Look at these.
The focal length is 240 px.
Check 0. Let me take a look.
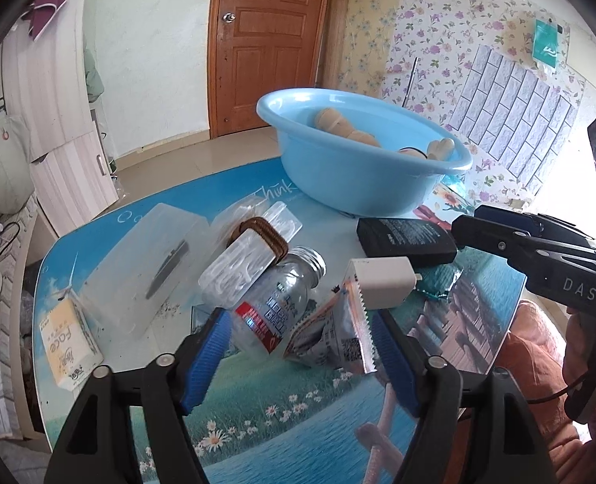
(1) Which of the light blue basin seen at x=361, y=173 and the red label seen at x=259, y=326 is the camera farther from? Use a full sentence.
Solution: Seen from the camera, of the light blue basin seen at x=361, y=173 and the red label seen at x=259, y=326 the further one is the light blue basin.
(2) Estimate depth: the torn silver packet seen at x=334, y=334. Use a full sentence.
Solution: The torn silver packet seen at x=334, y=334 has a depth from the camera of 12.2 centimetres.
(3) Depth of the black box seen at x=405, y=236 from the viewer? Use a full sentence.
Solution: The picture puts the black box seen at x=405, y=236 at a depth of 19.8 centimetres.
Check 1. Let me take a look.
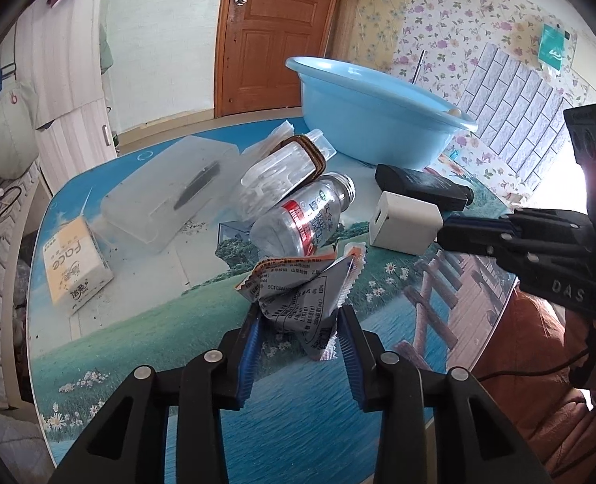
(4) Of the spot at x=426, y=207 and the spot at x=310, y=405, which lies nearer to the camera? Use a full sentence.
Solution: Of the two, the spot at x=426, y=207 and the spot at x=310, y=405, the one nearest the camera is the spot at x=310, y=405.
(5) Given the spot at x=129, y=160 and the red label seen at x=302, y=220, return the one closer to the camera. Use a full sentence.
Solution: When the spot at x=129, y=160 and the red label seen at x=302, y=220 are compared by distance to the camera, the closer is the red label seen at x=302, y=220.
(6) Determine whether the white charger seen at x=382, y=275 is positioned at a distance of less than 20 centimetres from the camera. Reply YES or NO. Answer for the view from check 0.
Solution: YES.
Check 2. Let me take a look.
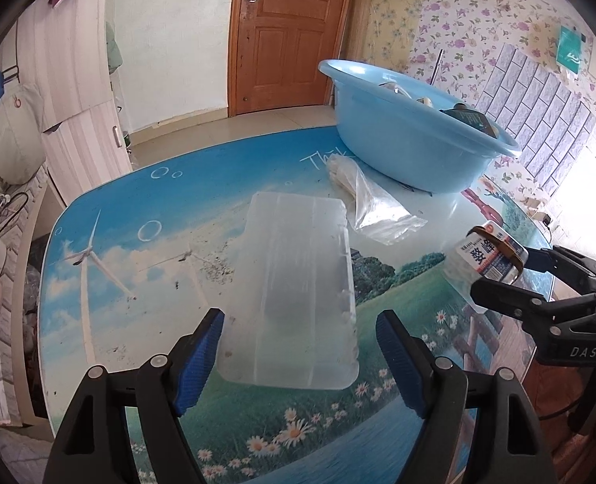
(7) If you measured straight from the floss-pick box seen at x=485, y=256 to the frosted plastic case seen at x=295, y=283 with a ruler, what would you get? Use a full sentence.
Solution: Between the floss-pick box seen at x=485, y=256 and the frosted plastic case seen at x=295, y=283, the distance is 13.2 centimetres.
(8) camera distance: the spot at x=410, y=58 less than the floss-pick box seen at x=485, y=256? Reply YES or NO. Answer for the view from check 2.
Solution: NO.
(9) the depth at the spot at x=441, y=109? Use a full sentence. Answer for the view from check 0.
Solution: The spot at x=441, y=109 has a depth from the camera of 107.9 centimetres.
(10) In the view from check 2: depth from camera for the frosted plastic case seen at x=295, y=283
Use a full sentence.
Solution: The frosted plastic case seen at x=295, y=283 lies at roughly 14.4 centimetres from the camera.
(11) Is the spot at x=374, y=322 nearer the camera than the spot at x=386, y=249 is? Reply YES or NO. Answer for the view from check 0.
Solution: YES.
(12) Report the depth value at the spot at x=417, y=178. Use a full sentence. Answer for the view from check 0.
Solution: The distance between the camera and the spot at x=417, y=178 comes out to 18.6 centimetres.
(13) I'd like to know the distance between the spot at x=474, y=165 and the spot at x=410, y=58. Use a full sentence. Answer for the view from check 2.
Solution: The direct distance between the spot at x=474, y=165 and the spot at x=410, y=58 works out to 156.6 centimetres.
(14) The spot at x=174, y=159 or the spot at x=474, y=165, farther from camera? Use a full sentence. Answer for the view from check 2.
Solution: Of the spot at x=174, y=159 and the spot at x=474, y=165, the camera is farther from the spot at x=174, y=159.
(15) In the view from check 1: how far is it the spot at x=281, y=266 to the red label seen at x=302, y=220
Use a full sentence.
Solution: The direct distance between the spot at x=281, y=266 and the red label seen at x=302, y=220 works out to 3.3 centimetres.
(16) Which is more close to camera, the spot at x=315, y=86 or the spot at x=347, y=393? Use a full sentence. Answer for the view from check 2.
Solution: Between the spot at x=315, y=86 and the spot at x=347, y=393, the lens is nearest to the spot at x=347, y=393.
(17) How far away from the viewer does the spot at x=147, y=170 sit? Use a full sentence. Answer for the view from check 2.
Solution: Along the camera's viewing axis, the spot at x=147, y=170 is 20.9 centimetres out.
